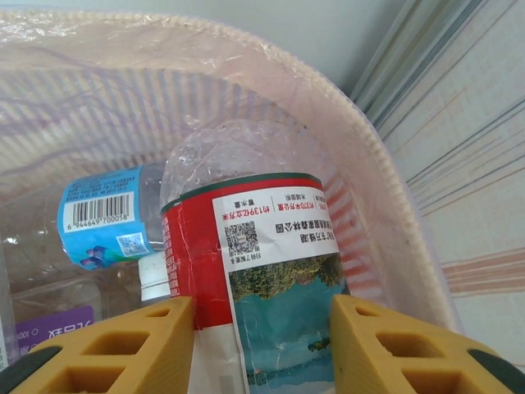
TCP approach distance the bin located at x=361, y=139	1.2 inches
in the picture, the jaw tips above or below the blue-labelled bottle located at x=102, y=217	below
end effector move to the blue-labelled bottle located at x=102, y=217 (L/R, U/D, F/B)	2.7 inches left, 0.0 inches up, 2.0 inches forward
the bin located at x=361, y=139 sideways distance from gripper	1.2 inches right
